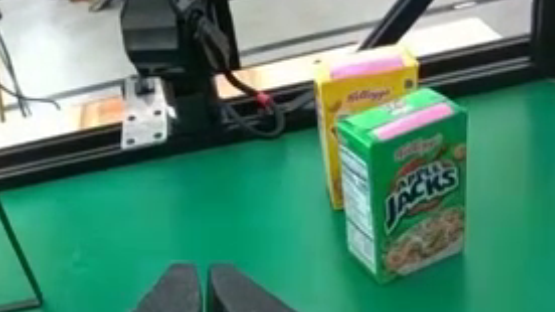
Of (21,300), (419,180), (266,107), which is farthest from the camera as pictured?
(266,107)

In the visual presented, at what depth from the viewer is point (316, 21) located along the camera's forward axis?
2959 mm

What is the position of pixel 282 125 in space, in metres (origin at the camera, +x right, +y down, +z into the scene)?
(0.002, -0.031, 0.685)

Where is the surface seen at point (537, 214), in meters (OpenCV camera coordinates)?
(0.192, 0.045, 0.541)

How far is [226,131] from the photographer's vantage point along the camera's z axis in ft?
2.245

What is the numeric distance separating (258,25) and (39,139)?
2.398m

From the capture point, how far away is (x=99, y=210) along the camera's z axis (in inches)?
24.10

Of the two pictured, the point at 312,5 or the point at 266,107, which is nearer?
the point at 266,107

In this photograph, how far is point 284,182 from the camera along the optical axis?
614mm

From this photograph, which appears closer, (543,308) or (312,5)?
(543,308)

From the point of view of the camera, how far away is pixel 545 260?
0.499 m

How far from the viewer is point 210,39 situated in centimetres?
64.3

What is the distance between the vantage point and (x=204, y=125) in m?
0.684

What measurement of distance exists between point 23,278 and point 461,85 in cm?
46.9

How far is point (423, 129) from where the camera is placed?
1.445 ft

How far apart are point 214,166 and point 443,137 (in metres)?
0.263

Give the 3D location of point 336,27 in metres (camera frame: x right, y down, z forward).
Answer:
(0.233, -0.543, 2.881)

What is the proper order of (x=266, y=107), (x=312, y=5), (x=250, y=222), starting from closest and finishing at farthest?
(x=250, y=222), (x=266, y=107), (x=312, y=5)

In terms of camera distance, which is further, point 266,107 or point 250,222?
point 266,107

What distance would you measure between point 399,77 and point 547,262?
6.50 inches

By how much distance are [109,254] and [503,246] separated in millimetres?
311

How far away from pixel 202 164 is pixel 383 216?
0.250 m

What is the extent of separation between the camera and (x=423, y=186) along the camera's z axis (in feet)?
1.517
